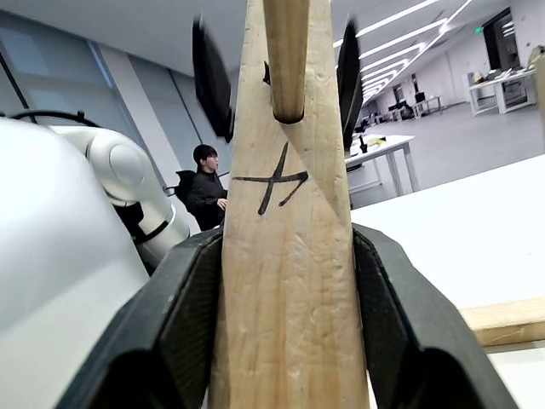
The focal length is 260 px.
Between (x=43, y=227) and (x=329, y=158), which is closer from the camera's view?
(x=329, y=158)

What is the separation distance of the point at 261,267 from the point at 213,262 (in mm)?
15

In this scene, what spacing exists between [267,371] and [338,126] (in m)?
0.08

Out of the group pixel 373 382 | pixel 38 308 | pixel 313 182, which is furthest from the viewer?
pixel 38 308

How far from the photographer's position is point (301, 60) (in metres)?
0.08

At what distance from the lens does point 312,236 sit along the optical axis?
81 millimetres

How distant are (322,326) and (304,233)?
28 millimetres

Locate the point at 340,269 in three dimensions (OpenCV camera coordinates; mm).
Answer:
(17, 16, 78)

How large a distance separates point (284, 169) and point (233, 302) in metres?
0.05

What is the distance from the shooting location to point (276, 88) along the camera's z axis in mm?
86

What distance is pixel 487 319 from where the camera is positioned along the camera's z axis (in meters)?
0.25

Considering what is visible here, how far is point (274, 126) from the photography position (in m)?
0.10

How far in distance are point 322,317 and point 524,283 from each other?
1.164 feet

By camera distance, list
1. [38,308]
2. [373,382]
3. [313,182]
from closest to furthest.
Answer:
[373,382] < [313,182] < [38,308]

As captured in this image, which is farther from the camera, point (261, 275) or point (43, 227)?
point (43, 227)

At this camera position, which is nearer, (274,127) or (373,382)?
(373,382)

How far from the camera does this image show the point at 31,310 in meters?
0.12

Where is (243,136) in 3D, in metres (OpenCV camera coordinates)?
(-0.015, -0.030, 0.096)

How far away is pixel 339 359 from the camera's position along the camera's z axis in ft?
0.23

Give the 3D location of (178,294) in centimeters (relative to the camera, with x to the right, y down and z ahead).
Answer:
(-2.4, 1.8, 5.9)

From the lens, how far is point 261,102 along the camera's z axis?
10.0 cm

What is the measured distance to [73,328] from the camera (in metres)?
0.13

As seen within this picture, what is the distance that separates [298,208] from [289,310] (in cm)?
3.2
